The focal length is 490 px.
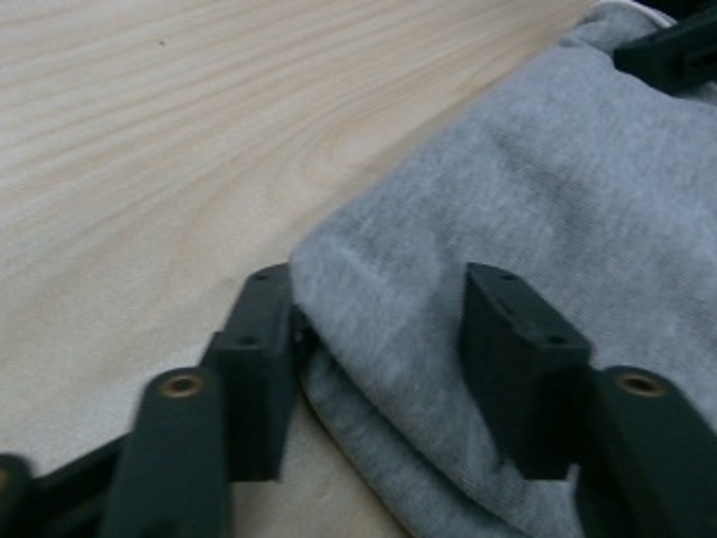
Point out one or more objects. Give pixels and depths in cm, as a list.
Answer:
- garment (594, 191): 13.8 cm

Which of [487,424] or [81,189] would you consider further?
[81,189]

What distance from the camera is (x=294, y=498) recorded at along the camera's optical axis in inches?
3.84

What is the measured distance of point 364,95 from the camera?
177mm

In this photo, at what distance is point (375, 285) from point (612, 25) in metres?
0.18

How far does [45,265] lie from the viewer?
0.357ft

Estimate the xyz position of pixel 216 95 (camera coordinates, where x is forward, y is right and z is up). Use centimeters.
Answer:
(15.5, -4.6, 5.6)

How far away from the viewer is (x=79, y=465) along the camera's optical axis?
6.0 cm

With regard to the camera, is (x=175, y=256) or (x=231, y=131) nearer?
(x=175, y=256)

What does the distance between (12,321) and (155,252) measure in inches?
1.32

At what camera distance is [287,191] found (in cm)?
14.1

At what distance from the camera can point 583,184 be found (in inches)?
5.45

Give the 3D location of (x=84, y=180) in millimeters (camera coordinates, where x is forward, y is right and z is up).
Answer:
(124, -72, 23)

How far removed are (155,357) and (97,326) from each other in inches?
0.58

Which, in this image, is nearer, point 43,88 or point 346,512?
point 346,512

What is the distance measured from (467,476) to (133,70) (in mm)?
149

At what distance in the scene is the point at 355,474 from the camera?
0.10 metres

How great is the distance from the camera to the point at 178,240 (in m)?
0.12
